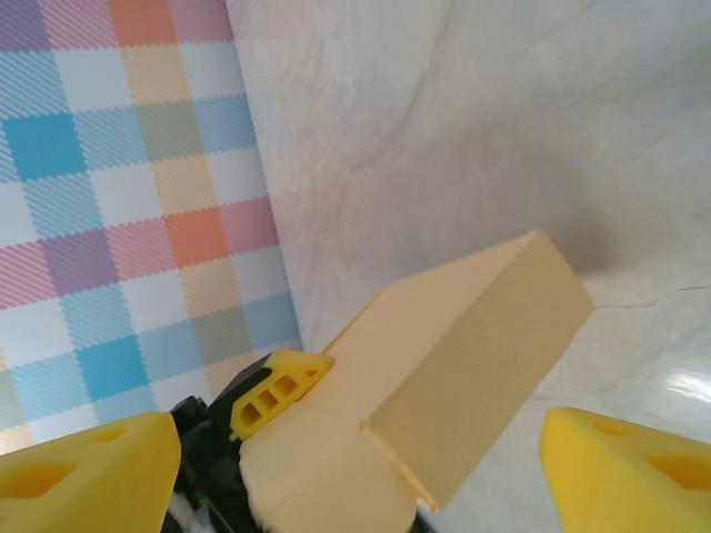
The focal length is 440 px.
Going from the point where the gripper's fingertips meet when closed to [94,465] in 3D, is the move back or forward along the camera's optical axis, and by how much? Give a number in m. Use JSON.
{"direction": "back", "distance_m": 0.025}

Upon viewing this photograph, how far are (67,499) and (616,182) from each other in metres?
0.20

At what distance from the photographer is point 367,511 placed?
5.31 inches

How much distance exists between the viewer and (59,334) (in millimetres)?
649

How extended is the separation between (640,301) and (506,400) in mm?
76

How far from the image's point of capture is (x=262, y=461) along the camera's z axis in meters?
0.17

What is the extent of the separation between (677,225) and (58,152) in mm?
741

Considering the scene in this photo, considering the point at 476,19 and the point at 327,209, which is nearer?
the point at 476,19

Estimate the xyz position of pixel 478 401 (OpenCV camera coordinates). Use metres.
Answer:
(0.043, 0.045, 0.147)

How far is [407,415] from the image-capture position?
138 mm

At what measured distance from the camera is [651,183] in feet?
0.53

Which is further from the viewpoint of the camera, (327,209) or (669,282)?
(327,209)

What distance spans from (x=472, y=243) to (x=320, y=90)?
238 millimetres

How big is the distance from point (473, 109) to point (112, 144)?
61.4 cm

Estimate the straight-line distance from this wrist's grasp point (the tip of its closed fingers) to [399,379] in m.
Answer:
0.05

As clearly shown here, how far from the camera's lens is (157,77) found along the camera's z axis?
681 mm

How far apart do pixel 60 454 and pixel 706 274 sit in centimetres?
19.3

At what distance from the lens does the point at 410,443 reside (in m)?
0.14

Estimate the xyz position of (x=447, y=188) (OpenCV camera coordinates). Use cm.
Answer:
(6.1, -5.0, 27.4)

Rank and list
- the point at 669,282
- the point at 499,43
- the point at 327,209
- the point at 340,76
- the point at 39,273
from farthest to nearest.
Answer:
the point at 39,273
the point at 327,209
the point at 340,76
the point at 499,43
the point at 669,282

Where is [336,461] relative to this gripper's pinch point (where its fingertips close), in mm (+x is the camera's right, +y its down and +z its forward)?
(-6, 26, 43)

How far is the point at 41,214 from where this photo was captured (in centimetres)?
63.0

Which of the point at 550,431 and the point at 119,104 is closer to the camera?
the point at 550,431

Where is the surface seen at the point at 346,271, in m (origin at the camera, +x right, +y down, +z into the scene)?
(-0.005, 0.004, 0.471)

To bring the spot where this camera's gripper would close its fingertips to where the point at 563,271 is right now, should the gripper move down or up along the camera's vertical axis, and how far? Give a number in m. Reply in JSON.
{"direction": "up", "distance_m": 0.034}

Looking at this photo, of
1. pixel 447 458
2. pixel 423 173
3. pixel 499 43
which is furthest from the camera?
pixel 423 173

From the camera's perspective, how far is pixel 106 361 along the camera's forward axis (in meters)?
0.68
